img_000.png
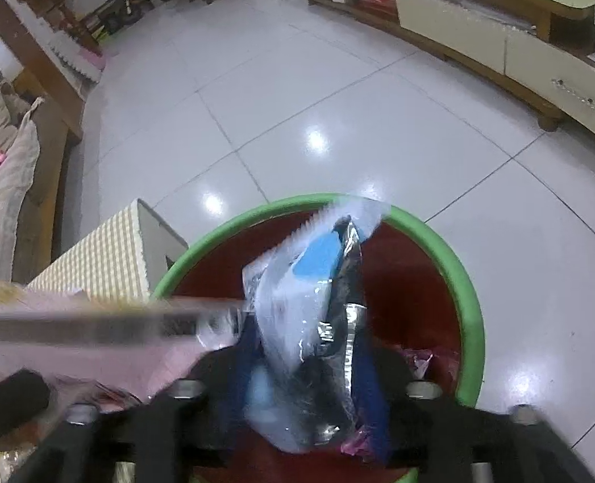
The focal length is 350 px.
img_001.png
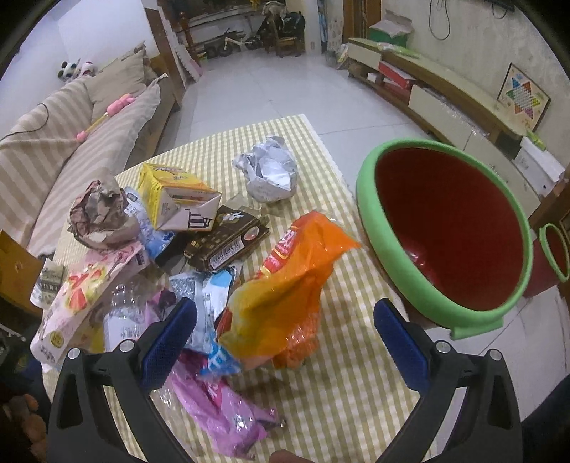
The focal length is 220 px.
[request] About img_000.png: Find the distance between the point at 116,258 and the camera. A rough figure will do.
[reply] Somewhere near 36 centimeters.
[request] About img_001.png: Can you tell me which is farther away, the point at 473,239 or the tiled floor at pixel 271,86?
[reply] The tiled floor at pixel 271,86, I'd say.
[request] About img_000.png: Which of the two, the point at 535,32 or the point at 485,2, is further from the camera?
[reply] It would be the point at 485,2.
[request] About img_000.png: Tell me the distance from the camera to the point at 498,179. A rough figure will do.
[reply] I'd say 74 centimeters.
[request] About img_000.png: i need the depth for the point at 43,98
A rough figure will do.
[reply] 137 centimeters or so.
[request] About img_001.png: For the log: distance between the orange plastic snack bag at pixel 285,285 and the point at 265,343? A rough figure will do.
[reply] Close to 4 centimeters.
